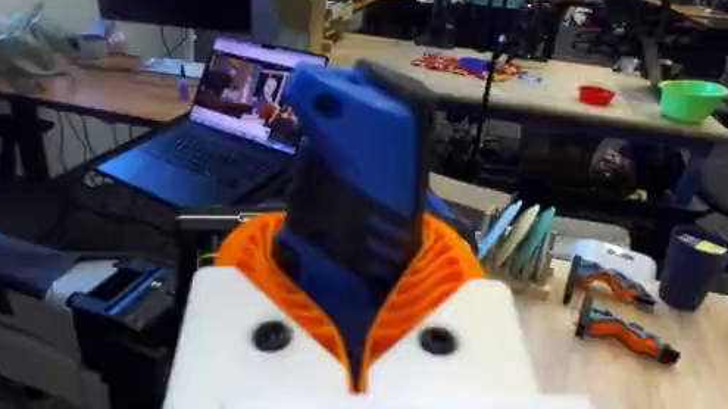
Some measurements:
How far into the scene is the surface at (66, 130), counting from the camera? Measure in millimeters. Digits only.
2591
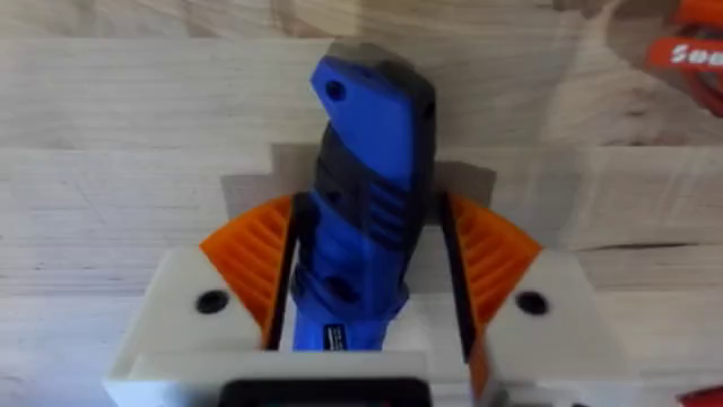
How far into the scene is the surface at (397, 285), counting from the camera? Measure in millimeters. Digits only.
200
